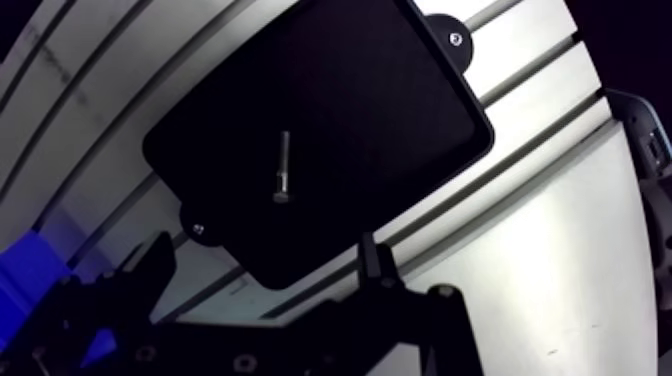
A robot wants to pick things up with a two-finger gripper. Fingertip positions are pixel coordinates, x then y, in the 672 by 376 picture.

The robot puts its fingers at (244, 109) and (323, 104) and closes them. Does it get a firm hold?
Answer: No

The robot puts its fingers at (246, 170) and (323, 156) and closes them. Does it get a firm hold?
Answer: Yes

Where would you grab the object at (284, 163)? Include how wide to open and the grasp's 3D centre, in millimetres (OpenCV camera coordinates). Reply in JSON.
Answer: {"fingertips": [[255, 165], [315, 173]], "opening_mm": 41, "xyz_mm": [-31, -19, 254]}

